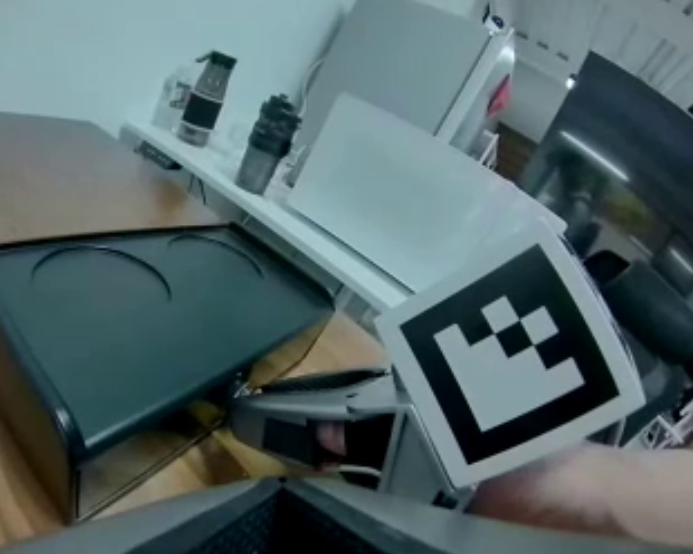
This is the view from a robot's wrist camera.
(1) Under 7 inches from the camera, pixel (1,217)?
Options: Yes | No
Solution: No
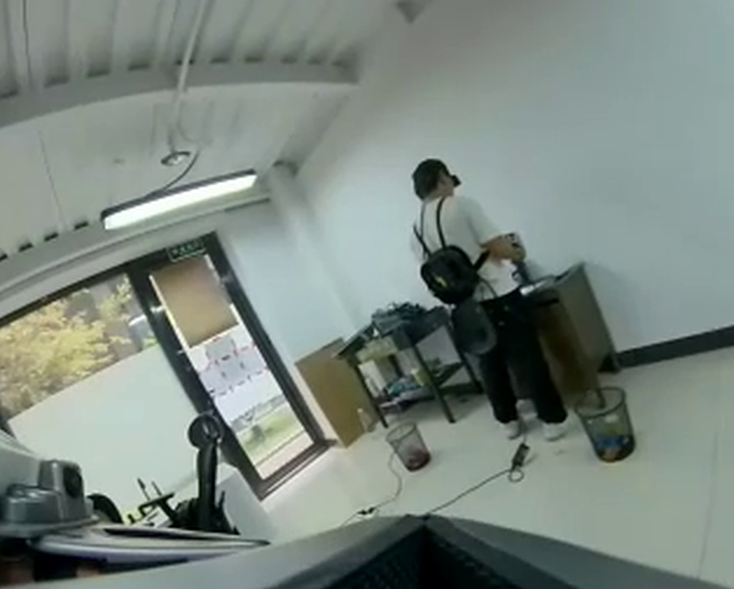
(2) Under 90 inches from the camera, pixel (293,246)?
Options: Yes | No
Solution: No
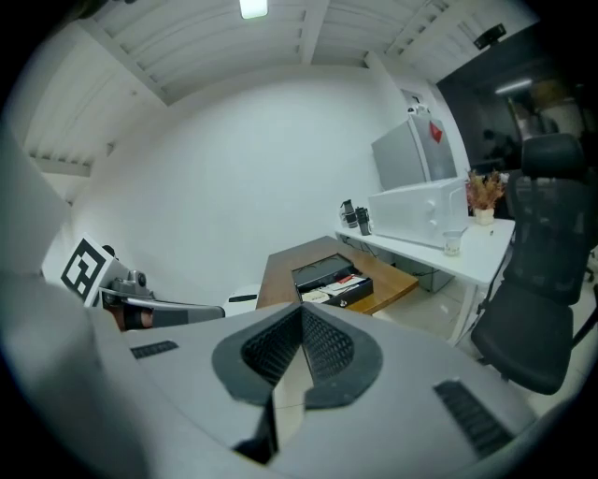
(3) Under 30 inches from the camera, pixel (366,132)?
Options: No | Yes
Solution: No
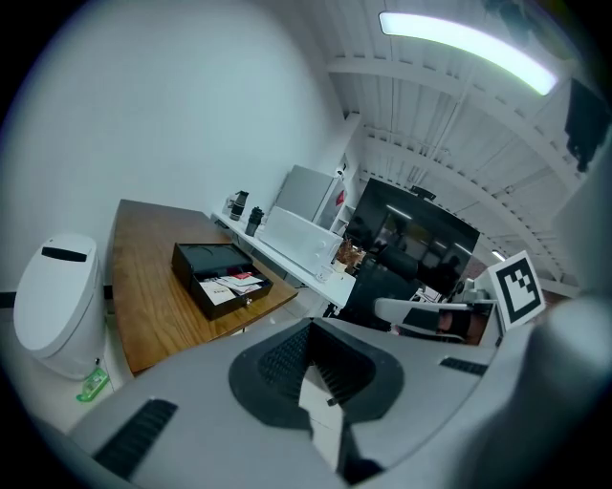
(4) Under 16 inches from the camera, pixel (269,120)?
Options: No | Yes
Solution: No
